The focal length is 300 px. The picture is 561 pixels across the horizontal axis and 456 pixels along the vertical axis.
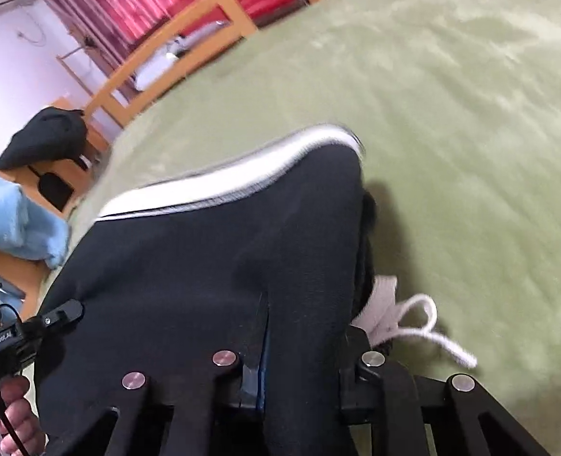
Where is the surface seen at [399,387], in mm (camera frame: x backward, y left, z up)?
(-66, -31, -42)

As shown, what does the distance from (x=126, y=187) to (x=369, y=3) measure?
822mm

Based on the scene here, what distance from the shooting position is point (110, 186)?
829 mm

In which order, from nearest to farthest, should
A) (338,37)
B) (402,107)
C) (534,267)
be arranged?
(534,267)
(402,107)
(338,37)

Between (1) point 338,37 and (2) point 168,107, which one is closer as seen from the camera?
(1) point 338,37

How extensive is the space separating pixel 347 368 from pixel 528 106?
30.9 centimetres

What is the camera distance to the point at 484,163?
20.6 centimetres

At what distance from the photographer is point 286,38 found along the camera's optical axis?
0.718 m

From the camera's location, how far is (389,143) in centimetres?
28.5

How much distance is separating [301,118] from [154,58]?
1931mm

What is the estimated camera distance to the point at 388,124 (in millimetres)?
303

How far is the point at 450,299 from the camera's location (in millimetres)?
168

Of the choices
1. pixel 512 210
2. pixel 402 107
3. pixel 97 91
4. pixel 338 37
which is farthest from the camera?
pixel 97 91

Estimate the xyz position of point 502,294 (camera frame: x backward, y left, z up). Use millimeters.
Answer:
(-148, -140, -43)

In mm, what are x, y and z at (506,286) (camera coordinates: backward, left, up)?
(-148, -145, -39)

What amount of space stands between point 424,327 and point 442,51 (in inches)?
15.19

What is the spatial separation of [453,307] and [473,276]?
0.026 m

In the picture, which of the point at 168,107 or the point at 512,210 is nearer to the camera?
the point at 512,210

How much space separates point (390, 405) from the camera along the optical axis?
0.060 metres

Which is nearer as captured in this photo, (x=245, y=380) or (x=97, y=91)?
(x=245, y=380)

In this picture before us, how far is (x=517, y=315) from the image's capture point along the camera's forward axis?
0.134 metres

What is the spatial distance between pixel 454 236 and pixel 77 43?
3024 millimetres

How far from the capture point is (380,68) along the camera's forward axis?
38.4cm
